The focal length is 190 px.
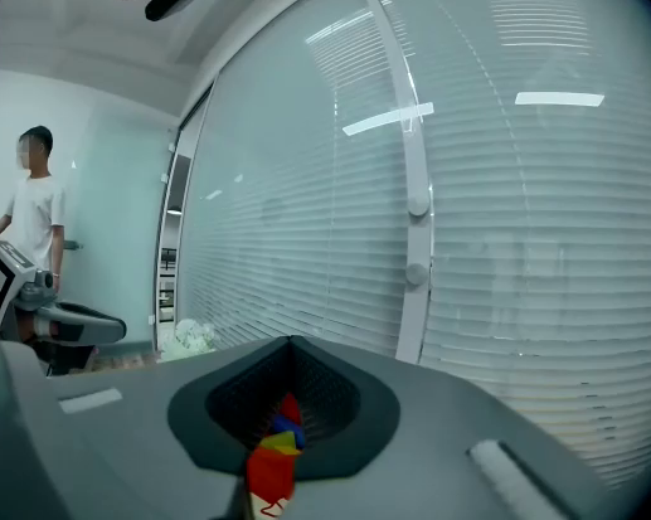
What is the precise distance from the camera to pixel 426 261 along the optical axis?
0.261m

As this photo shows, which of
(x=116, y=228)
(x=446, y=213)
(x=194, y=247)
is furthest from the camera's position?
(x=116, y=228)

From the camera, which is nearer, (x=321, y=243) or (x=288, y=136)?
(x=321, y=243)

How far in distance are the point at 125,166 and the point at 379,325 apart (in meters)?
2.169

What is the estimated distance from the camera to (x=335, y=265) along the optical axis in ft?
1.197

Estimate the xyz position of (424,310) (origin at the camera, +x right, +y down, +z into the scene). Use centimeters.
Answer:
(14.3, 7.2, 26.1)

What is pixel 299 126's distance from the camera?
42.6 cm

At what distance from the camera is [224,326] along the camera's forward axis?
571 millimetres

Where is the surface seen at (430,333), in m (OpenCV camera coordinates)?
(0.156, 0.108, 0.265)

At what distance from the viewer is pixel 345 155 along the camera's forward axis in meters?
0.357

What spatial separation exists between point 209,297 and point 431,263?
2.338 ft

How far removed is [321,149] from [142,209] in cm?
184.9

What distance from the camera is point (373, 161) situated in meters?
0.326

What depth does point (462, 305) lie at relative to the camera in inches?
9.63

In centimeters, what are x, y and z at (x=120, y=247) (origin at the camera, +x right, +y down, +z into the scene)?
(-176.5, -7.3, 107.7)

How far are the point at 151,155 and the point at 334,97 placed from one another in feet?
6.317

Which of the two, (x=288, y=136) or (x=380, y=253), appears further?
(x=288, y=136)

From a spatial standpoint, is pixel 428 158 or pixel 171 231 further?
pixel 171 231

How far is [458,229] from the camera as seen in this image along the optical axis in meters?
0.249

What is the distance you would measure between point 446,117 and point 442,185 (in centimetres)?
12.3

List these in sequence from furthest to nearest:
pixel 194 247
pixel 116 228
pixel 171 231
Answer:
pixel 171 231 → pixel 116 228 → pixel 194 247

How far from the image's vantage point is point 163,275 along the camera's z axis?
156.9cm

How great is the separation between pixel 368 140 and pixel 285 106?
0.329 meters
